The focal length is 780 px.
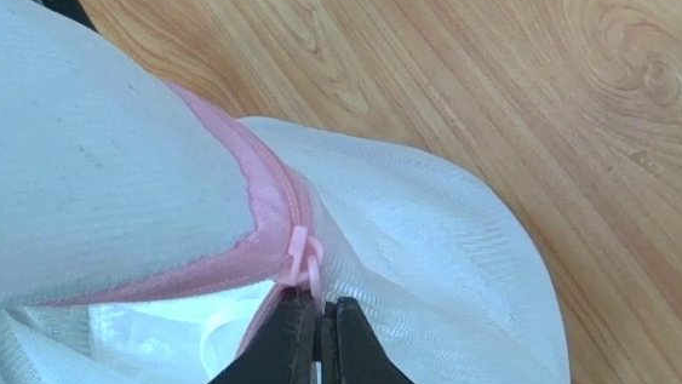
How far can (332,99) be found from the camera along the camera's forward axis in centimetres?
31.4

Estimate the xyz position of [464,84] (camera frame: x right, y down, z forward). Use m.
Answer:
(0.045, -0.039, 0.288)

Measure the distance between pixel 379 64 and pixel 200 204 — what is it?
18.1 centimetres

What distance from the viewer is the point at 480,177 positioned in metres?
0.28

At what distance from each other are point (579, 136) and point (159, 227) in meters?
0.18

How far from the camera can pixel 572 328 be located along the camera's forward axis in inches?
10.28

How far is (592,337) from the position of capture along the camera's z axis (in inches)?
10.14

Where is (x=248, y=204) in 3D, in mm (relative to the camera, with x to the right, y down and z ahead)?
(-17, 2, 143)

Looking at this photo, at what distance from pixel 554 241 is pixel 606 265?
0.02m

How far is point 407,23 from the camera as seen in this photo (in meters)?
0.30

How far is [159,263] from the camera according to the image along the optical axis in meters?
0.13

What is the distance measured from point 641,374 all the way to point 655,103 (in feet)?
0.29

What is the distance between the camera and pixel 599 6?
0.27m

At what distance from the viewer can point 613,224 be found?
25.8 cm

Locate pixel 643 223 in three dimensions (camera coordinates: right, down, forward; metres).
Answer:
(0.098, 0.010, 0.254)

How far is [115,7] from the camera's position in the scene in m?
0.38
